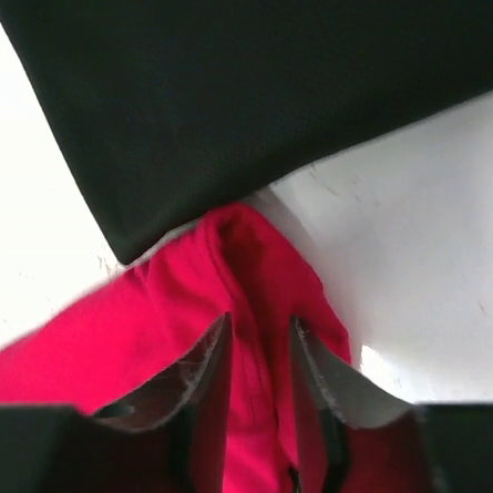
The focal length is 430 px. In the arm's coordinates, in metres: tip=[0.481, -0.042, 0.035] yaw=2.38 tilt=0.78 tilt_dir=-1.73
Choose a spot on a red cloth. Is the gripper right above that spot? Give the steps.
Red cloth: at (234, 266)
Spot straight below the gripper: (260, 326)
Gap right in the image: about -0.010 m
Gap up in the image: about 0.021 m
Image right, in the arm's axes = (cos(yaw), sin(yaw)) = (cos(2.38), sin(2.38)) = (-0.724, 0.690)
Image up, in the arm's axes = (-sin(yaw), cos(yaw)) = (-0.690, -0.724)
Move = gap right * image right + gap up * image up = -0.010 * (-0.724, 0.690) + 0.021 * (-0.690, -0.724) = (-0.007, -0.022) m
Goal = tip + move = (0.481, -0.042) + (-0.007, -0.022) = (0.474, -0.064) m
Distance to move = sqrt((-0.007)^2 + (-0.022)^2) = 0.023 m
Lined up (within 0.02 m)? 0.023 >= 0.02, so no
